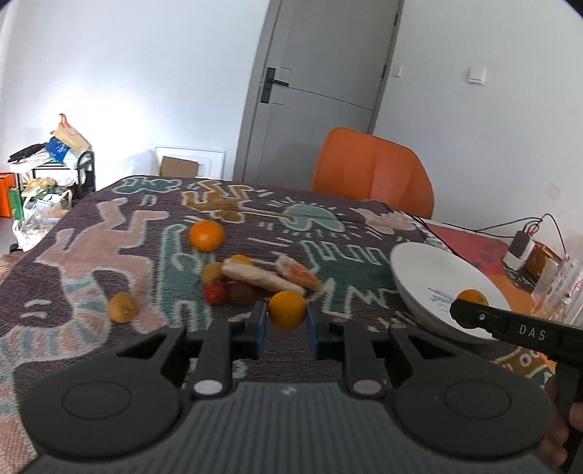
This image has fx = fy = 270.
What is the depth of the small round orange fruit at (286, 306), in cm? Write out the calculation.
Actual size: about 1.9 cm
Edges: (285, 328), (288, 291)
Size in pixels = sqrt((288 - 285)^2 + (328 - 291)^2) = 37 px
Distance from the camera = focal length * actual size / size in pixels = 270 * 1.9 / 37 = 13.9 cm
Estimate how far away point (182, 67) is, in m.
1.293
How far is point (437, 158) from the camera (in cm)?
114.7
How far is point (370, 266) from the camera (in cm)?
37.5
